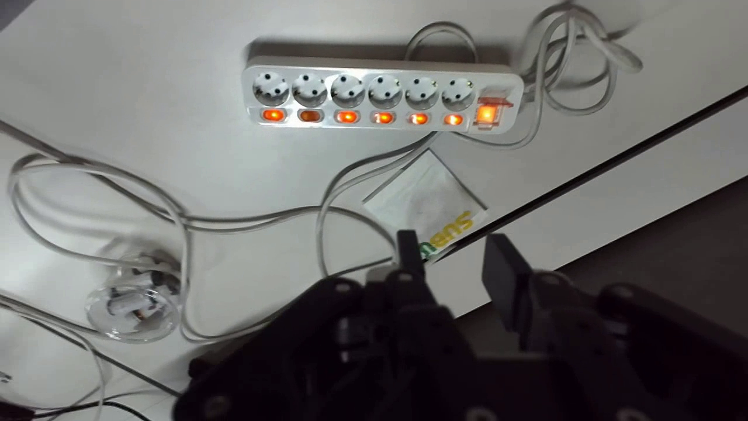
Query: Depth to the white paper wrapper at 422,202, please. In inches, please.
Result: 24.7in or so.
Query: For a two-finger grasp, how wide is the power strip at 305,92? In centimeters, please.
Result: Close to 7.6cm.
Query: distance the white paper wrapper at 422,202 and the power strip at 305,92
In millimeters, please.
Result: Around 235mm.
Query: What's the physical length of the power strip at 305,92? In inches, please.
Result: 12.4in end to end.
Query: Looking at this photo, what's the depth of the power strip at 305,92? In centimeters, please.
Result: About 49.2cm.
